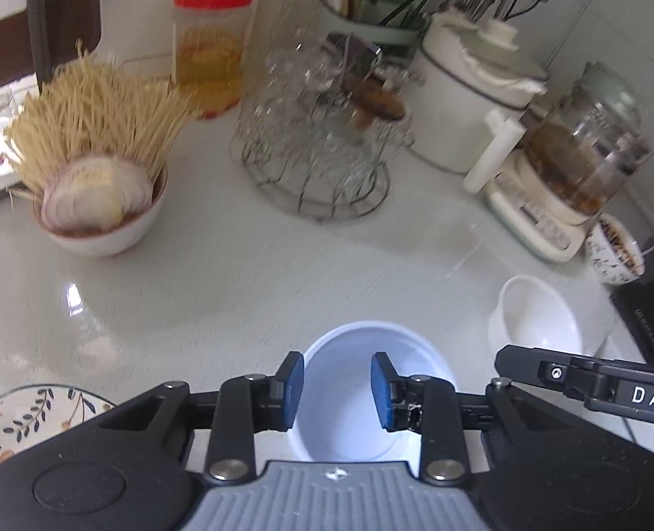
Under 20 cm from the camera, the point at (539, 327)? Nope
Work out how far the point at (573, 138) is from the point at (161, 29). 56.1 cm
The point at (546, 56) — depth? 78.3 cm
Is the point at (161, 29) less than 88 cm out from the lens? Yep
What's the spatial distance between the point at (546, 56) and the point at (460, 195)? 73.9 cm
